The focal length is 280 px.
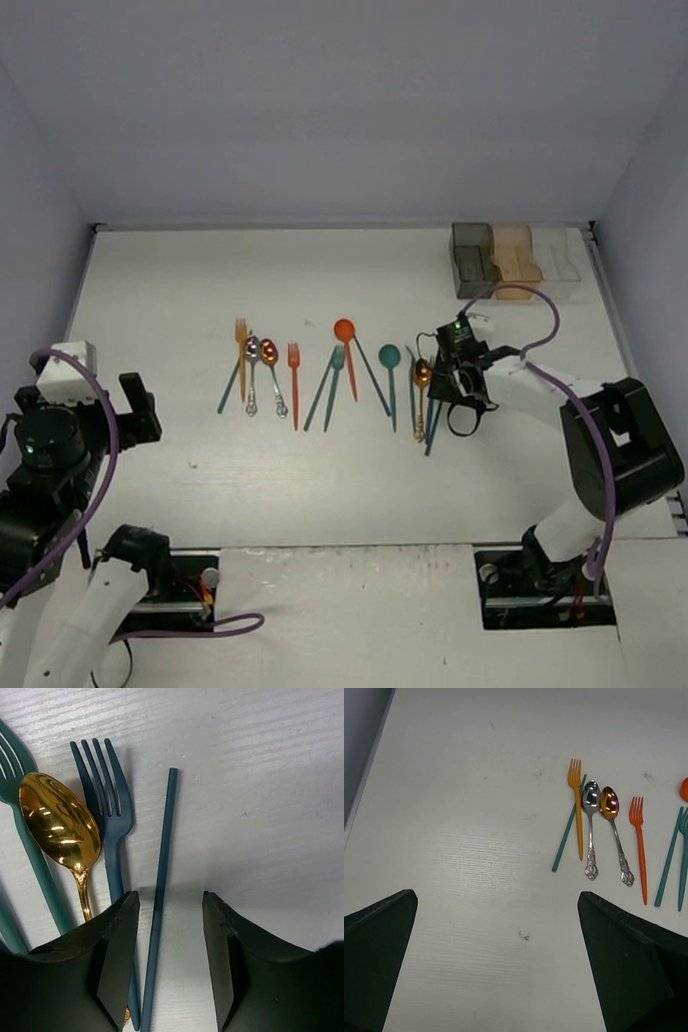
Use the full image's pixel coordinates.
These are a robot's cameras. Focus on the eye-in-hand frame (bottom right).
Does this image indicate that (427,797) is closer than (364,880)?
No

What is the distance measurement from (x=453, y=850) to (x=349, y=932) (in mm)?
343

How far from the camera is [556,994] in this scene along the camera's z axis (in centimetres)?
37.0

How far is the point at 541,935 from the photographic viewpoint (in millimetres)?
394

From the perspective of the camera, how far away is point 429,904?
0.396 metres

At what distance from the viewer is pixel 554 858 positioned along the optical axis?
433 mm

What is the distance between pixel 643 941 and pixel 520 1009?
330 millimetres

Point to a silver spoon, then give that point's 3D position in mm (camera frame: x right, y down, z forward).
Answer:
(590,810), at (120, -80, 456)

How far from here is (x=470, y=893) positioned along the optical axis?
40.5cm

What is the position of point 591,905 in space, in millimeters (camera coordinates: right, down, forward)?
(35, 21, 129)

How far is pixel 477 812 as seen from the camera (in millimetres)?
449

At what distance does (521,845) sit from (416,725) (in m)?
0.296

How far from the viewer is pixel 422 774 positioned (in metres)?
0.464

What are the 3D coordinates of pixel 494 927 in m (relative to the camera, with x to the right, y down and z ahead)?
(-0.031, 0.094, 0.392)

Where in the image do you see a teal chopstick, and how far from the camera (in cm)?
(563, 842), 44.1 cm

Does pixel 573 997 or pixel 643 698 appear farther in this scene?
pixel 643 698

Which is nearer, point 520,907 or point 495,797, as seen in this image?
point 520,907

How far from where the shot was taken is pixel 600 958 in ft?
0.378

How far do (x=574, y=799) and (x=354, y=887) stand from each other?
0.367 metres

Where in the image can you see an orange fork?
[575,795]
